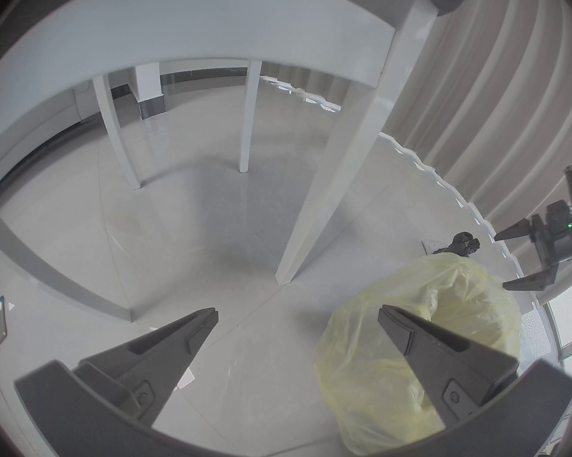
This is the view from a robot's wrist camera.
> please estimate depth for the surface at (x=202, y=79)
1176 mm
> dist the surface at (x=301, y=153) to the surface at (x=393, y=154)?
660 mm
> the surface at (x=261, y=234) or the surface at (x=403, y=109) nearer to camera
the surface at (x=261, y=234)
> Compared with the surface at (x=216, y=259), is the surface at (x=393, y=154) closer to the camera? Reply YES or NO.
NO
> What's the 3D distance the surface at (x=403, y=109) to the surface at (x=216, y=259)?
1364 mm
